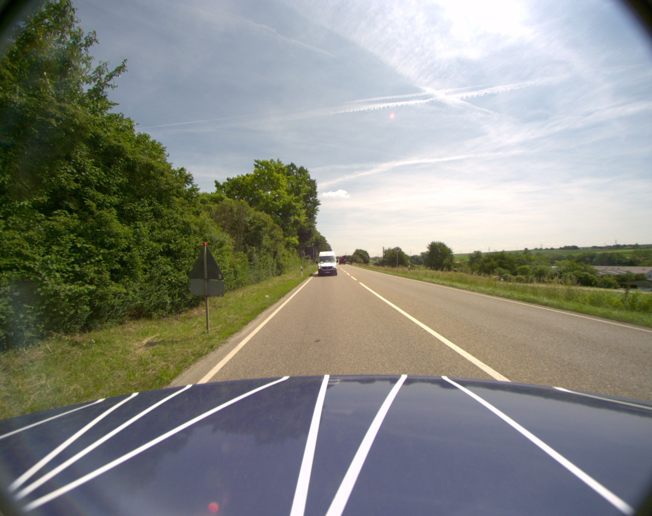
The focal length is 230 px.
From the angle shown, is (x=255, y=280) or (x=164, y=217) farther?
(x=255, y=280)

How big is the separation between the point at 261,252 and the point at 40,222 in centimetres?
1257

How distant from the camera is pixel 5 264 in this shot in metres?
3.68

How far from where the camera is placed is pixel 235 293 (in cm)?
1183

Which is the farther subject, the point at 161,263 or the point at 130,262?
the point at 161,263

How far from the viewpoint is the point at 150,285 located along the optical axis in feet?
23.5

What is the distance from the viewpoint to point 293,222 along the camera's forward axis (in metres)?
32.6

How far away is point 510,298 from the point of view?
358 inches

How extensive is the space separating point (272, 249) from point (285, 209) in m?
13.5

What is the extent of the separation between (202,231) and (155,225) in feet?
8.24

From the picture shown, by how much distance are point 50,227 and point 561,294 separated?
1642cm

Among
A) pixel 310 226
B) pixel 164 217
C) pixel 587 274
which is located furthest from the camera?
pixel 587 274

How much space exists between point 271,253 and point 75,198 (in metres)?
15.0

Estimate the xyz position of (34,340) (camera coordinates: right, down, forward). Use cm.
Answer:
(-510, 138, 399)

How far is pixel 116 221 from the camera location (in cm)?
598

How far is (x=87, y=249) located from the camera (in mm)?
5153

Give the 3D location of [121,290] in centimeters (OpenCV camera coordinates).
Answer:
(-536, 78, 595)

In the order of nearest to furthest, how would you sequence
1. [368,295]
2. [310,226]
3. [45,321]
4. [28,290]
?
[28,290] < [45,321] < [368,295] < [310,226]

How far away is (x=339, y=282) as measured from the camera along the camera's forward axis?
16.9 meters

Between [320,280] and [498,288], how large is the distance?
12102 mm

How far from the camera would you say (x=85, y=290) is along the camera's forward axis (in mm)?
4787

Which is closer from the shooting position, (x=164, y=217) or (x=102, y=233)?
(x=102, y=233)

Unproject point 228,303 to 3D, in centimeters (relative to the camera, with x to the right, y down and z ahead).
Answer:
(-412, 178, 959)
